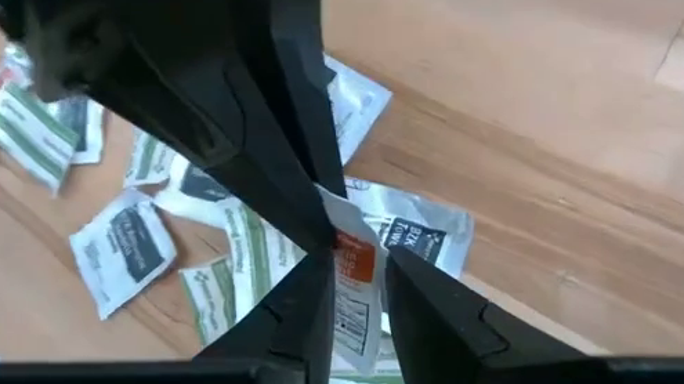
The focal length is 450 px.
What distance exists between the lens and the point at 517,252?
15.8cm

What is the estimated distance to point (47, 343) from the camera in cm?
21.9

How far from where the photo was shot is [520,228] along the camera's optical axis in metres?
0.159

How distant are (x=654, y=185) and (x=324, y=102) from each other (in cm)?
11.4

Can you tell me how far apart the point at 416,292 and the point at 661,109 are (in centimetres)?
12.4

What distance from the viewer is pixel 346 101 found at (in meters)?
0.185

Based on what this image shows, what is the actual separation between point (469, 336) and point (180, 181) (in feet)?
0.555

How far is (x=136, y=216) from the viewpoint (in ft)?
0.691

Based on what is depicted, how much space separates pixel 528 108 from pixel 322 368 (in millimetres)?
128

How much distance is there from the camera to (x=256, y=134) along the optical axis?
98mm

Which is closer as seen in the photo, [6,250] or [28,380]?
[28,380]

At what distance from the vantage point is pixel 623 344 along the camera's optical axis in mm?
144

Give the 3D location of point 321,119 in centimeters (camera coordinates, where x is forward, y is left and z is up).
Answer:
(10.9, 0.5, 1.8)

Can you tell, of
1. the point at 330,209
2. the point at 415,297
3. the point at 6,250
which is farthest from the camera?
the point at 6,250

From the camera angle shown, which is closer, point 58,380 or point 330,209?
point 58,380

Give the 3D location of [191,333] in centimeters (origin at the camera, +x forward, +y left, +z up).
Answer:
(19.3, 6.6, -6.2)

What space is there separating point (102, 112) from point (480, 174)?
19.3 centimetres

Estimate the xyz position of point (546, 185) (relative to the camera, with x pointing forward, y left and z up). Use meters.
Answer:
(0.158, -0.071, 0.002)

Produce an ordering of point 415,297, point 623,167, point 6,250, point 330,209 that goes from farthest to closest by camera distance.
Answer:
1. point 6,250
2. point 623,167
3. point 330,209
4. point 415,297

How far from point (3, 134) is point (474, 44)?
0.264 metres

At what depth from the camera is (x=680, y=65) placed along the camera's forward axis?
15.1 centimetres

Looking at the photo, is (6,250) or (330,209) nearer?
(330,209)

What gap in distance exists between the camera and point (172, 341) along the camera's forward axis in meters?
0.196
